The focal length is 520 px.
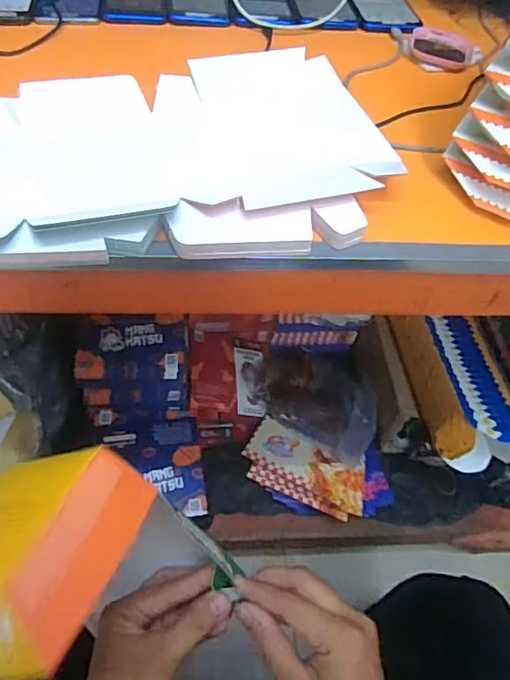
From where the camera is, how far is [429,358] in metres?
0.924

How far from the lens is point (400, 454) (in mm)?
1086

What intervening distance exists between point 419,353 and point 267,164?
62.9cm

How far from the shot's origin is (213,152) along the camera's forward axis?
0.407 metres

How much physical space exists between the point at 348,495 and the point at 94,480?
0.704 metres

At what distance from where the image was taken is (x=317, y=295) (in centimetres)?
41.4

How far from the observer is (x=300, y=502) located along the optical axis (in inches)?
37.84

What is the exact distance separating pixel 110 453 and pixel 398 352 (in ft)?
2.502

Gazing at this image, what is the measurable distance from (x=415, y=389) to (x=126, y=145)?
0.730m

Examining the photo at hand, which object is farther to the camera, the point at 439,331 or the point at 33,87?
the point at 439,331

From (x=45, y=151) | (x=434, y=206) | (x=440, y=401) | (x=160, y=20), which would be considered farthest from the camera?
(x=440, y=401)

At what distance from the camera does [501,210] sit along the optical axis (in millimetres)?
403

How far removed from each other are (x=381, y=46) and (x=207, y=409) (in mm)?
684

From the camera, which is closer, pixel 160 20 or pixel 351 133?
pixel 351 133

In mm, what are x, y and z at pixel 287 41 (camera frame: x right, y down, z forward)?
(38, -343, 552)

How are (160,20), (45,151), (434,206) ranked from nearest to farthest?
(45,151) < (434,206) < (160,20)

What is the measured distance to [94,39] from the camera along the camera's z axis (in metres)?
0.516

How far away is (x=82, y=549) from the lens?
290mm

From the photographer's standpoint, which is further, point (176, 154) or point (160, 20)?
point (160, 20)

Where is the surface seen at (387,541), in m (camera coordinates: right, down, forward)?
(0.241, 0.361, 1.074)

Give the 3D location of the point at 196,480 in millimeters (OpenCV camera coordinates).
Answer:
(-101, 229, 931)

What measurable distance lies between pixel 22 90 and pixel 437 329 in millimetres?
764

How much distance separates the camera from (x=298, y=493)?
0.944m
